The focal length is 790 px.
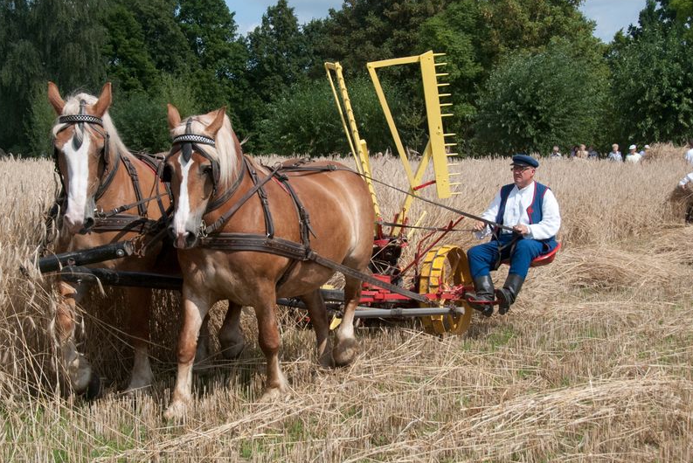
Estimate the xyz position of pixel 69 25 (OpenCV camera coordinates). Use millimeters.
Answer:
(-13538, -10066, 37411)

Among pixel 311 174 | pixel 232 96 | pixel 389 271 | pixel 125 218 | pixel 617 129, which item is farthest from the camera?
pixel 232 96

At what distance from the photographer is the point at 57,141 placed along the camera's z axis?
4424mm

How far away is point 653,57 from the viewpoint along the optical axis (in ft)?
94.1

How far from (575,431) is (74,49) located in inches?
1476

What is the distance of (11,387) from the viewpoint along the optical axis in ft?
14.8

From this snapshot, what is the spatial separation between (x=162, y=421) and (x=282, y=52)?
47.8 metres

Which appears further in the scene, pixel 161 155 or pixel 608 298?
pixel 608 298

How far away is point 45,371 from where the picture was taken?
16.3ft

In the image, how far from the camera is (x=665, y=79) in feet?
91.1

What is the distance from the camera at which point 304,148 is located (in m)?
28.5

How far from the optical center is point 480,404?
476cm

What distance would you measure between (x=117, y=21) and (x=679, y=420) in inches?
1826

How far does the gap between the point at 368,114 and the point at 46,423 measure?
2559 centimetres

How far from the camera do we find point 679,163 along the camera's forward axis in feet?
60.4

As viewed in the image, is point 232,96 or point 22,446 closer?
point 22,446

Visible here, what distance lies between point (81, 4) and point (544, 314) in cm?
3624

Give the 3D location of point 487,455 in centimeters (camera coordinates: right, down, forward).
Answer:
(69, 111, 398)

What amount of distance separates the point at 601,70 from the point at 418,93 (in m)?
9.09

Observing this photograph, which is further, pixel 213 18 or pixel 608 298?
pixel 213 18

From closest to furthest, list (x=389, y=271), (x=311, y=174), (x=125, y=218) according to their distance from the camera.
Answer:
(x=125, y=218) < (x=311, y=174) < (x=389, y=271)

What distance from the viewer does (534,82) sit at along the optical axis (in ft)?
77.0

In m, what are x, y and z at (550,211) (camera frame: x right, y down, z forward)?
(1.72, -0.17, 6.79)
